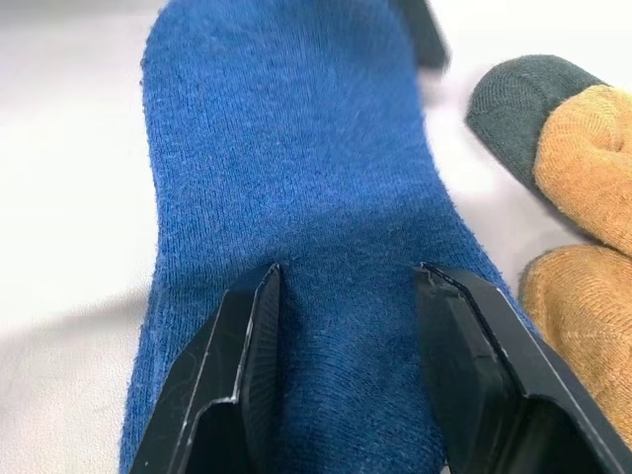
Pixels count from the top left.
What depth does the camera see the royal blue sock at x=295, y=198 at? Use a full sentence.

The estimated depth of the royal blue sock at x=295, y=198 from the camera is 10.6 cm.

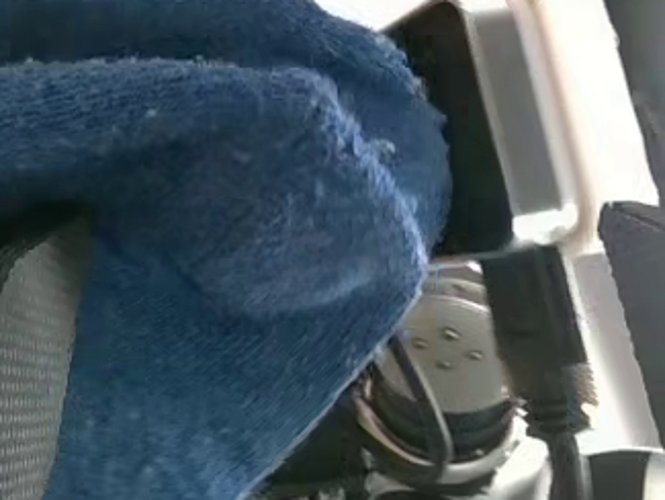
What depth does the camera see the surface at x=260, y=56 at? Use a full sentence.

The estimated depth of the surface at x=260, y=56 from the camera is 9.8 cm.

